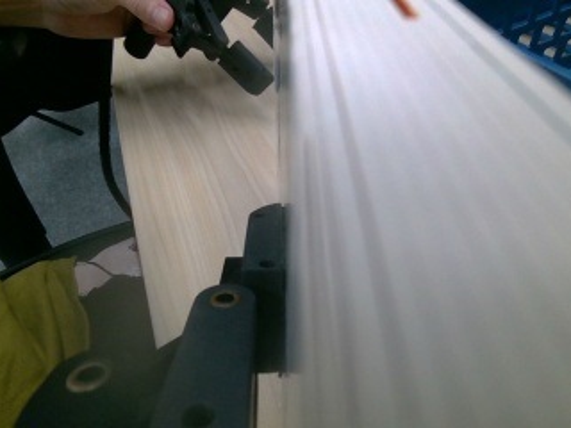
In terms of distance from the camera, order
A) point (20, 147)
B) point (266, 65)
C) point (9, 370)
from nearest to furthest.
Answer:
point (9, 370) < point (266, 65) < point (20, 147)

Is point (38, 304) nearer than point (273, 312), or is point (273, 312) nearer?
point (273, 312)

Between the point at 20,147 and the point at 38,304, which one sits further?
the point at 20,147

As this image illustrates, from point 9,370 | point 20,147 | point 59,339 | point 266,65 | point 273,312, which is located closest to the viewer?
point 273,312

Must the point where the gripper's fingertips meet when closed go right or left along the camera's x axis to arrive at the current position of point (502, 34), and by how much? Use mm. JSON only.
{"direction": "right", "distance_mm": 121}

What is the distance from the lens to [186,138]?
0.310 metres

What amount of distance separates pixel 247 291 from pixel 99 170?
1.641 m

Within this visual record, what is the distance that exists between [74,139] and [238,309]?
75.43 inches

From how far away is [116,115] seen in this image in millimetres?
351

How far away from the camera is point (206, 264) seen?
22.6 cm

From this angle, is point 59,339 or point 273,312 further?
point 59,339

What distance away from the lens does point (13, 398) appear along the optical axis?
0.724ft

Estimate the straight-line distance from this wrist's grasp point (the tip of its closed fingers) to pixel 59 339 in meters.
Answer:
0.236

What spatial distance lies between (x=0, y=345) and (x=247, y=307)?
0.247 meters

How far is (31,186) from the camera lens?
1.536 m

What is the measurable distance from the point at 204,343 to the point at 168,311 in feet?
0.525

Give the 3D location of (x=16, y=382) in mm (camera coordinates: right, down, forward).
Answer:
(-161, 101, 226)

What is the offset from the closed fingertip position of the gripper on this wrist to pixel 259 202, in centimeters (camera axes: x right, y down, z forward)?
(-2.3, -1.4, 14.0)

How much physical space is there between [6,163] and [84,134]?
4.815ft

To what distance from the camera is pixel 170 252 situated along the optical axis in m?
0.236

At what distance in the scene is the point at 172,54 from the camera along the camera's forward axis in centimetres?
41.2

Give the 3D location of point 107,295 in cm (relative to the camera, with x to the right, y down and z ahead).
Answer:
(-13.3, 6.1, 28.6)

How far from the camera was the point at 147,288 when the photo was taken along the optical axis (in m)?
0.220

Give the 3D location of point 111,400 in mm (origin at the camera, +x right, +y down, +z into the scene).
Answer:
(-24, 26, 53)

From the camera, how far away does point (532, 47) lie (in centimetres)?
24.5

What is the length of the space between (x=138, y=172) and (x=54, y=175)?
1522mm

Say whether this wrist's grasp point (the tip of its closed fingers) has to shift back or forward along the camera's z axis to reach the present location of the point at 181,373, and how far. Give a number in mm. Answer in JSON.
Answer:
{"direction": "back", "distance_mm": 59}
